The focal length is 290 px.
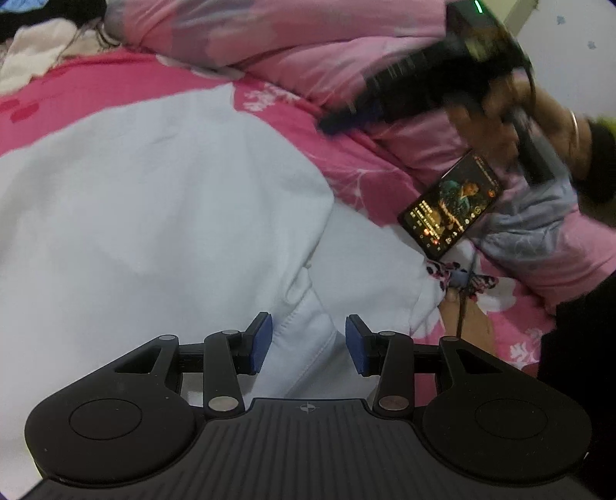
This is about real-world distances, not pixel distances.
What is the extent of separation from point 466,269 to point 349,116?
246 millimetres

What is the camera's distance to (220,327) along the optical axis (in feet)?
0.499

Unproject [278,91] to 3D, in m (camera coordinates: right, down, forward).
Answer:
(-0.051, -0.256, 0.402)

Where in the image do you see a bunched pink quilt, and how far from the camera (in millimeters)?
(308, 34), 339 millimeters

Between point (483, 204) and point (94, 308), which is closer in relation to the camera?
point (94, 308)

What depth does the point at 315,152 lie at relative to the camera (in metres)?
0.329

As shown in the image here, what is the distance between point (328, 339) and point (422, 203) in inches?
9.38

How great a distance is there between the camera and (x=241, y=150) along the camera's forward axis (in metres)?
0.247

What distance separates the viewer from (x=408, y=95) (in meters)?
0.193

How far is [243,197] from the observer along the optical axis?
215 millimetres

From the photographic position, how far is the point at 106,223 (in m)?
0.151

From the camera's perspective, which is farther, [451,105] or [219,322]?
[451,105]

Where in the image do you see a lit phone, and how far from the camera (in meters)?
[450, 207], 0.333 meters

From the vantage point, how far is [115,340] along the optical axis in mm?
120

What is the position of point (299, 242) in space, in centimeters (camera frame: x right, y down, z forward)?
(-0.8, -0.8, 20.6)

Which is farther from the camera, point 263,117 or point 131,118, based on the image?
point 263,117

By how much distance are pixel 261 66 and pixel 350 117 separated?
282 mm

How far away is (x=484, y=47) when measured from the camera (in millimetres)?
147

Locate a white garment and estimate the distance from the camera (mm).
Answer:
(153,215), 173 mm

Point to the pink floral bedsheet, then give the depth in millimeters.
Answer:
[346,162], 347 millimeters

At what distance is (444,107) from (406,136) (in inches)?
6.36
